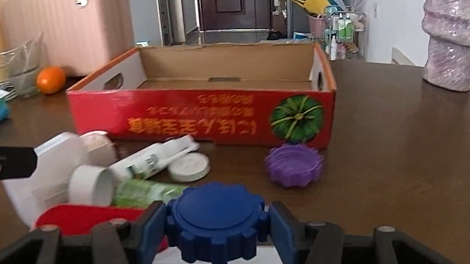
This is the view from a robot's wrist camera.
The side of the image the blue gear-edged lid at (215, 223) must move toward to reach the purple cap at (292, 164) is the right.
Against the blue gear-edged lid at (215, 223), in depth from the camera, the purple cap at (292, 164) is farther.
